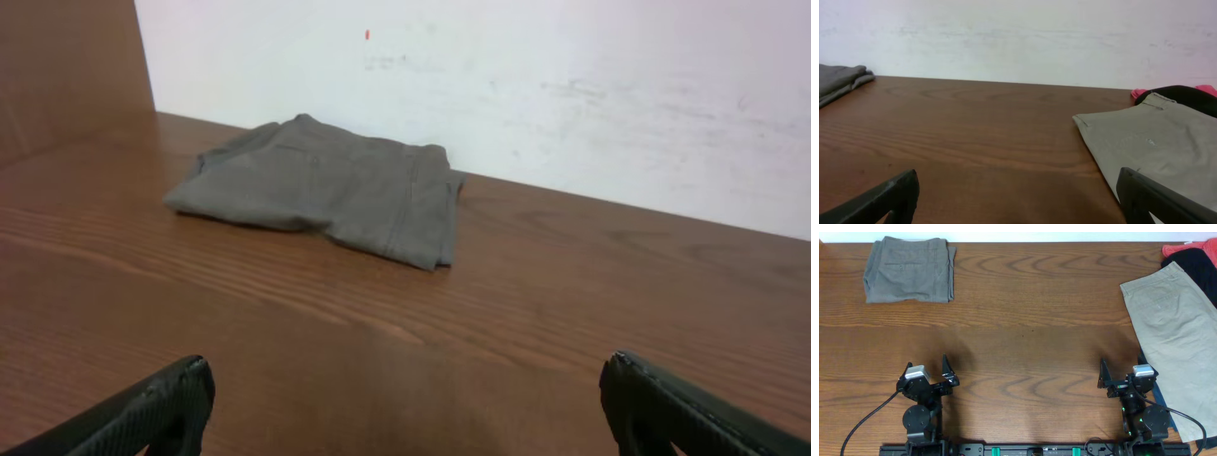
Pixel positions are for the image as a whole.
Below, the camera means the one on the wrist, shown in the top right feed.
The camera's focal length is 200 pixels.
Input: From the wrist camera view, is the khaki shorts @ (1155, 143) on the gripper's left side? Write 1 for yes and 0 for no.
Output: 0
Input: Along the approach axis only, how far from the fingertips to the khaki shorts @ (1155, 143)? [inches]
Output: 8.4 in
